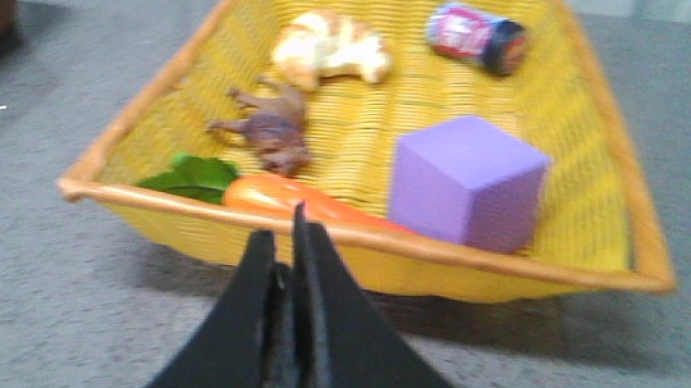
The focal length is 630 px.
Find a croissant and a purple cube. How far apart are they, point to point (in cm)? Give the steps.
Croissant: pixel (329, 48), depth ~ 52.9 cm
Purple cube: pixel (465, 179), depth ~ 32.0 cm
Offset in the image plane ~ 9.9 cm
Depth offset = 52.9 - 32.0 = 20.9 cm
Distance = sqrt(offset in the image plane**2 + depth offset**2) = sqrt(9.9**2 + 20.9**2) = 23.1 cm
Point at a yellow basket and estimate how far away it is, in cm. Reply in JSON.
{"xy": [192, 233], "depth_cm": 31.9}
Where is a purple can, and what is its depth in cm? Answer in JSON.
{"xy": [477, 35], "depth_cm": 54.2}
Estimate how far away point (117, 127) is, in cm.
36.7
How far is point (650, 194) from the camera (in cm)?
43.9
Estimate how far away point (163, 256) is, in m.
0.376
